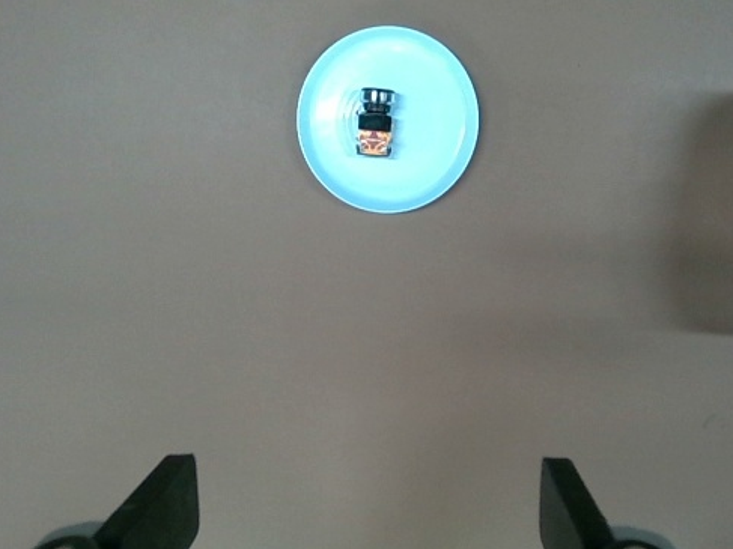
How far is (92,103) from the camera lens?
63.4 cm

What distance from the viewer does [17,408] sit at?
0.71m

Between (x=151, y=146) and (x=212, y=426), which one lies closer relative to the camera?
(x=151, y=146)

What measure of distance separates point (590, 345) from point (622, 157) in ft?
0.68

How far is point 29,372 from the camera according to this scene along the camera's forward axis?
2.303 feet

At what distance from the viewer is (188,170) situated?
639mm

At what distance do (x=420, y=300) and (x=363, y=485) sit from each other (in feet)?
0.77

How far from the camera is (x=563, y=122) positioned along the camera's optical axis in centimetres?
59.3

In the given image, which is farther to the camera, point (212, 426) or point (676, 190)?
point (212, 426)

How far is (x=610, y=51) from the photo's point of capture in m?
0.57

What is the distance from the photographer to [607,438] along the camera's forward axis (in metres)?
0.65

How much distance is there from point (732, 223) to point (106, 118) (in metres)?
0.68

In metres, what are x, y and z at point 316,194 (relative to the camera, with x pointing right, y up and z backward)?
(-0.052, 0.086, -0.631)

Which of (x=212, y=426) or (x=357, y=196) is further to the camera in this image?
(x=212, y=426)

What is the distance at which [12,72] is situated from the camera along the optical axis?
2.086 ft

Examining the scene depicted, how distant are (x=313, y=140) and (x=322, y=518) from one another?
442mm

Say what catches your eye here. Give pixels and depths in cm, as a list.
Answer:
- switch [375,130]: 58.0 cm
- plate [437,130]: 60.1 cm

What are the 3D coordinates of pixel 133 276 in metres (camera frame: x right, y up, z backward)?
(-0.259, -0.002, -0.667)
